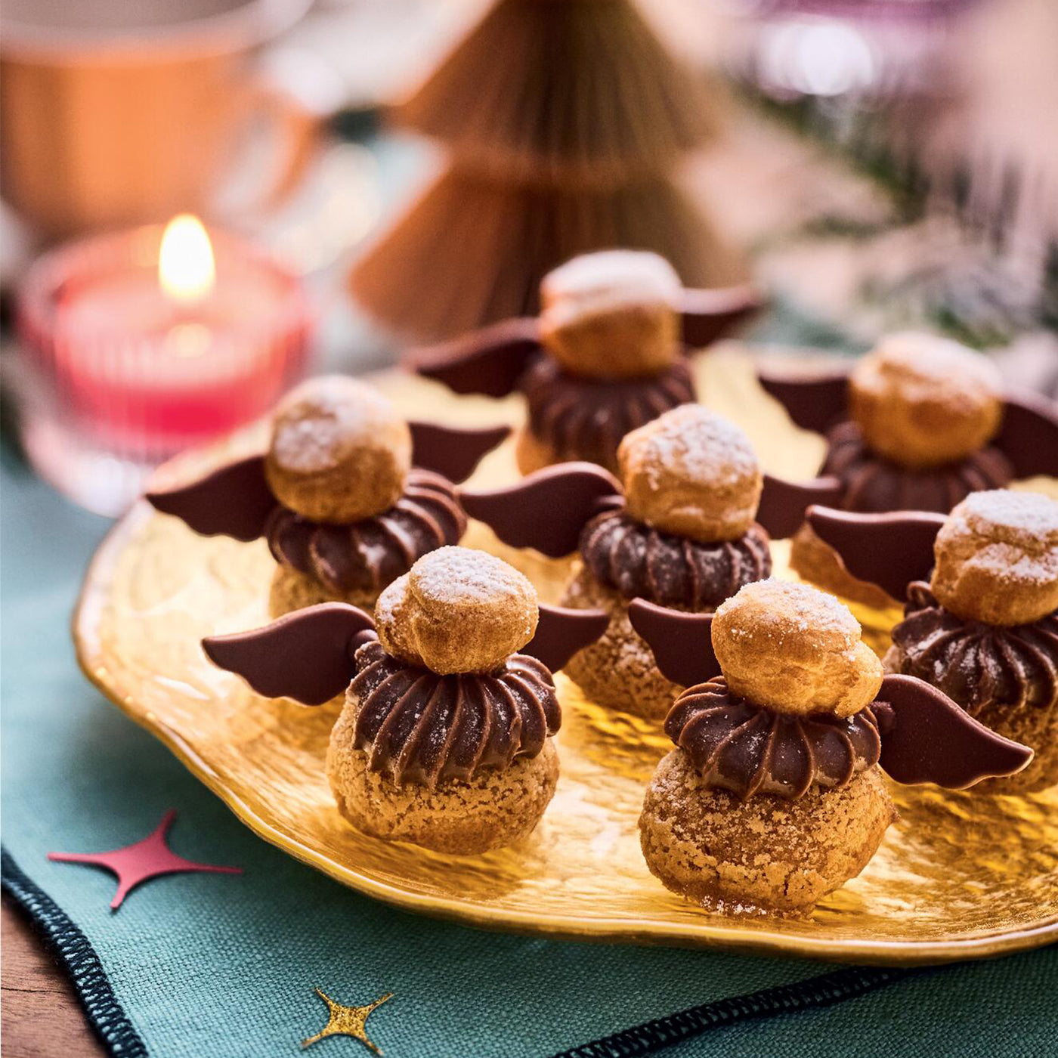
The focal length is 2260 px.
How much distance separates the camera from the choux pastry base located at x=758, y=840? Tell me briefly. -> It's 389 mm away.
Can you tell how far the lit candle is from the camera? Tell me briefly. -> Maybe 535 mm.
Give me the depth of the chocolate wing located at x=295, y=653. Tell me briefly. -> I'd estimate 418 mm.
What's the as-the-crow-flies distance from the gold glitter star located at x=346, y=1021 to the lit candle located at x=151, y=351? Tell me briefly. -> Roughly 202 mm in a straight line.
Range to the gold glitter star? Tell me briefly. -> The depth is 388 mm.
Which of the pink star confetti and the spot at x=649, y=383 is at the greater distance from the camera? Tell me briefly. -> the spot at x=649, y=383
